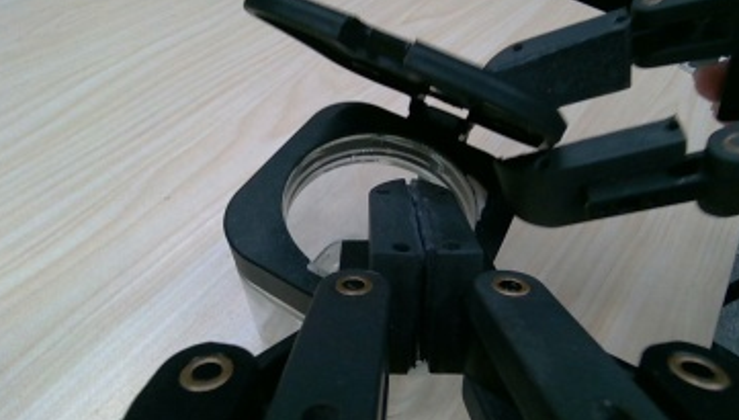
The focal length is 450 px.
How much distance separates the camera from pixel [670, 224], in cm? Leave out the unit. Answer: 24.1
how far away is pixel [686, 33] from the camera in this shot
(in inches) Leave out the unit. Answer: 4.7
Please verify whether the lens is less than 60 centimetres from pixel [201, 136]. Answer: yes
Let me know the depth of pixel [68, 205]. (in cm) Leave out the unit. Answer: 22.1
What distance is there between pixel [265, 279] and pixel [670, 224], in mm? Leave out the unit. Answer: 234
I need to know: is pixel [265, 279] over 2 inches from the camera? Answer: yes
